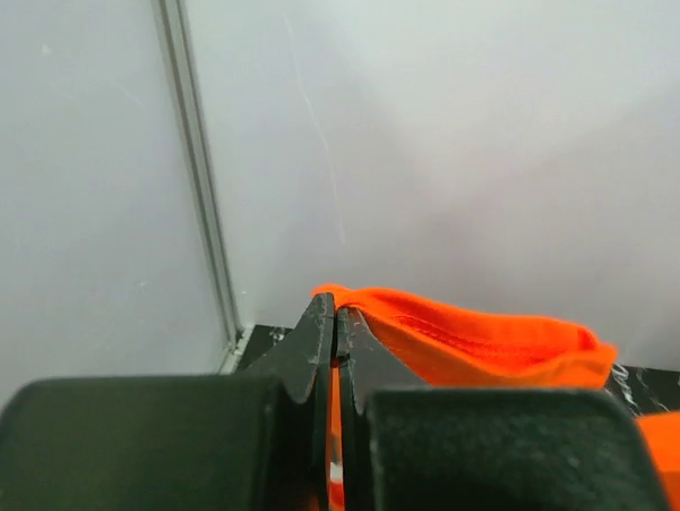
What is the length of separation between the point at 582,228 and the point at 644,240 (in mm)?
98

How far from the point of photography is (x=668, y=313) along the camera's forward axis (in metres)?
0.747

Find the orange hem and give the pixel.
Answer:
(478,340)

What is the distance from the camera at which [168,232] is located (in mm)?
658

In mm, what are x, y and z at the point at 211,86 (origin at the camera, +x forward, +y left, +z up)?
(643, 189, 247)

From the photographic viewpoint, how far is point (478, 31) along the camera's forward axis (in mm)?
542

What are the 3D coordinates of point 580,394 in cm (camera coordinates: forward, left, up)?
(3.3, -1.8, -1.1)

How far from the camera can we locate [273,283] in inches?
33.77

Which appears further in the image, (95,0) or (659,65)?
(659,65)

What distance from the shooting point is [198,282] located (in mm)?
775

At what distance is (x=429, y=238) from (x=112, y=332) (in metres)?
0.488

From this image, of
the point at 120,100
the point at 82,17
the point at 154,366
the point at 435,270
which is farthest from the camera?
the point at 435,270

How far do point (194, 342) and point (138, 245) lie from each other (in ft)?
0.826

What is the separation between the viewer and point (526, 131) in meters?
0.604

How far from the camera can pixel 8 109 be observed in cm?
38.5

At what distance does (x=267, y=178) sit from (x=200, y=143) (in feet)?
0.379

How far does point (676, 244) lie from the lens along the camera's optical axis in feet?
2.184

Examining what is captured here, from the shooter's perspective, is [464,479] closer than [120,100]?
Yes
